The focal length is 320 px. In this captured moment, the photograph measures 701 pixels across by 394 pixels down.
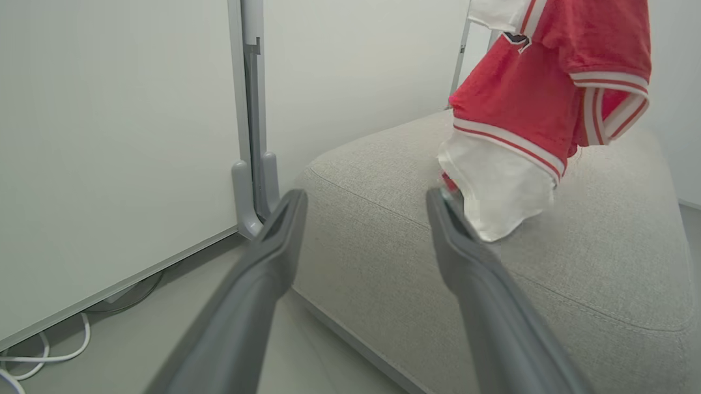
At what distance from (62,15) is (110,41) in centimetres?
6.1

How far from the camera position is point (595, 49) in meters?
0.24

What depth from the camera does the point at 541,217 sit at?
364 millimetres

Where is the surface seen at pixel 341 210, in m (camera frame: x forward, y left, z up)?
(0.454, 0.012, -0.019)

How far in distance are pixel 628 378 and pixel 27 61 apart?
763 millimetres

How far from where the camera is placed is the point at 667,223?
380mm

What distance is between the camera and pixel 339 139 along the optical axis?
3.163 feet

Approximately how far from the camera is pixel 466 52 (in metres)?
1.38

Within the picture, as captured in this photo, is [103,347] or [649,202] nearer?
[649,202]

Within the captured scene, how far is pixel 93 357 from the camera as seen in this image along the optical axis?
583 mm

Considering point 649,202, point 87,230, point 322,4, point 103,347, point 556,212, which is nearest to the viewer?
point 556,212

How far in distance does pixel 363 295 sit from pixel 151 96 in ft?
1.57

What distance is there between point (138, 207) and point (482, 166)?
594 mm

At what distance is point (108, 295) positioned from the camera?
2.034 ft

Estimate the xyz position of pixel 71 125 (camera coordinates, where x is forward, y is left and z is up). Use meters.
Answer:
(0.476, 0.410, 0.106)

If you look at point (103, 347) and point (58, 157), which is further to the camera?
point (103, 347)

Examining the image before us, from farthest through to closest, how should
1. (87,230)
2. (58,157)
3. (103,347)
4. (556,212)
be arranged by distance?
(103,347)
(87,230)
(58,157)
(556,212)

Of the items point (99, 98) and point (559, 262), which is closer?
point (559, 262)

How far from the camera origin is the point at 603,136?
0.28 meters

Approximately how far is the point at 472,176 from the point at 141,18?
544 mm

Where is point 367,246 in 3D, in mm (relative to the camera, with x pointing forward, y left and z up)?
(424, -24, -65)

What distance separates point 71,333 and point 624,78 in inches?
35.60

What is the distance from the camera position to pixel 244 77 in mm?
664
